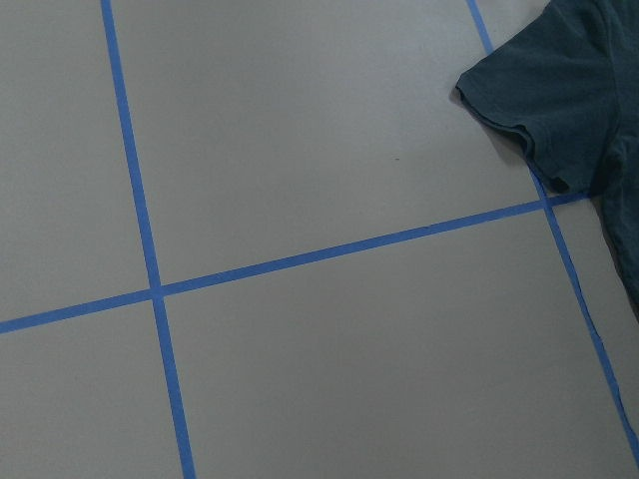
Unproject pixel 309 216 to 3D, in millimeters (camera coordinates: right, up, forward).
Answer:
(-11, 26, 457)

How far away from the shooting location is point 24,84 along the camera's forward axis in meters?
0.456

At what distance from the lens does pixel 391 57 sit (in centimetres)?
50.9

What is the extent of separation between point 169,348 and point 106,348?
0.177ft

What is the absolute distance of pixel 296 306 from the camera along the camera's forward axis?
1.430 ft

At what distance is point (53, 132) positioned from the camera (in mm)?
448

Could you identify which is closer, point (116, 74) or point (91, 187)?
point (91, 187)

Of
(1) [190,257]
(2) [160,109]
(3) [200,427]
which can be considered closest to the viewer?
(3) [200,427]

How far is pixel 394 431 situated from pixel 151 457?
0.213 meters

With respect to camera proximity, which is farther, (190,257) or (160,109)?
(160,109)

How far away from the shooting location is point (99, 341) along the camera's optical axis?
0.410m

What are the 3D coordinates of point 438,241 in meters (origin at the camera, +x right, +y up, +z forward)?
(0.119, 0.000, 0.466)

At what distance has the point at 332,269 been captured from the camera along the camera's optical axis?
0.447 metres

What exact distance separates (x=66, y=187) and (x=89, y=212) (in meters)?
0.033

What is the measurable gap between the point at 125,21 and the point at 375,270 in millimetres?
367

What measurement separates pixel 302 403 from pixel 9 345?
260 millimetres

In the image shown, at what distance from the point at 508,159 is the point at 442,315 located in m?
0.186

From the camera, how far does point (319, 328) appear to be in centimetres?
43.4

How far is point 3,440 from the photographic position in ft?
1.259

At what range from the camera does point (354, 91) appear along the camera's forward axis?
494mm

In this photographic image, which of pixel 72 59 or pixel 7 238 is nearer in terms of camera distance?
pixel 7 238

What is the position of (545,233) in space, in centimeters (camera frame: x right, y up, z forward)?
(23.4, 1.0, 48.1)

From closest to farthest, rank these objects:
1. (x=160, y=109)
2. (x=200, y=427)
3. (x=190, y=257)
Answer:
(x=200, y=427) < (x=190, y=257) < (x=160, y=109)
